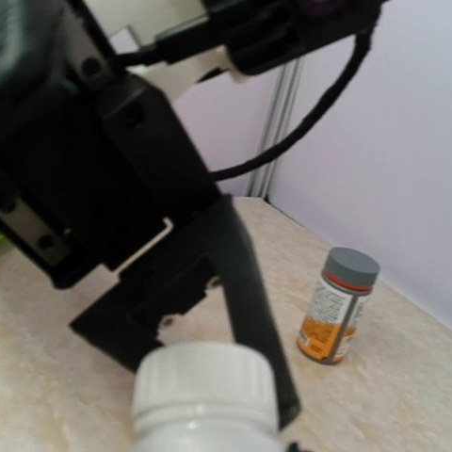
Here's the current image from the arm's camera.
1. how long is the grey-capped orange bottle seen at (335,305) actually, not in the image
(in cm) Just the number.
11.9
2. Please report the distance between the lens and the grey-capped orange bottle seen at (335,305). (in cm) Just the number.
43.7
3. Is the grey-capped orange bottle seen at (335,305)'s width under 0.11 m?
yes
